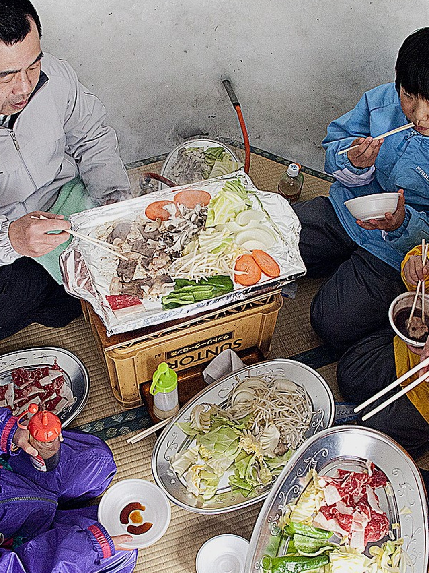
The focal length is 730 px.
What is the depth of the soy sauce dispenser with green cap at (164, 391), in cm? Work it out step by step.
Endpoints: (163, 362), (165, 419)
Actual size ≈ 21.0 cm
Size in pixels = √((165 - 163)² + (419 - 362)²) = 57 px
Distance = focal length × actual size / size in pixels = 730 × 21.0 / 57 = 268.9 cm
